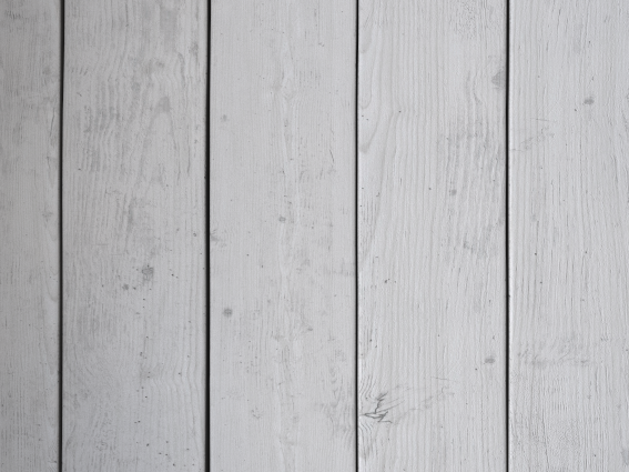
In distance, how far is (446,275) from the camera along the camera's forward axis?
114 centimetres

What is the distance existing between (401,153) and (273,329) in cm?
25

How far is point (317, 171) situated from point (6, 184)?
36 cm

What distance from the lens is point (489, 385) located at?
114cm

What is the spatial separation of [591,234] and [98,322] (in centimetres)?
58

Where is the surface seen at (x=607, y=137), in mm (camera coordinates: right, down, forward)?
(341, -115, 1127)

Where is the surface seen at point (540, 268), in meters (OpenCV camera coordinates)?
(0.26, 0.04, 1.14)

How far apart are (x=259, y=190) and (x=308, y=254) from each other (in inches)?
3.7

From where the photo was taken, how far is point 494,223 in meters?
1.14

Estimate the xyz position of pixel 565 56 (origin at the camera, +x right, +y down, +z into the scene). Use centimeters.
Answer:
(29, -21, 113)

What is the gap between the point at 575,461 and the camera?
3.75ft

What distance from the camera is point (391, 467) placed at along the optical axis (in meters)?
1.15

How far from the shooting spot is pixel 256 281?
3.77 feet

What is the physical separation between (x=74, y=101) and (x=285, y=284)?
1.06ft

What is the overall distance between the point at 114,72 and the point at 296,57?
0.21 meters

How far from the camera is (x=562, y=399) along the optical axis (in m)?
1.14

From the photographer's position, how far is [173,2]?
1144mm

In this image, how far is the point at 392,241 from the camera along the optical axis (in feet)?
3.75
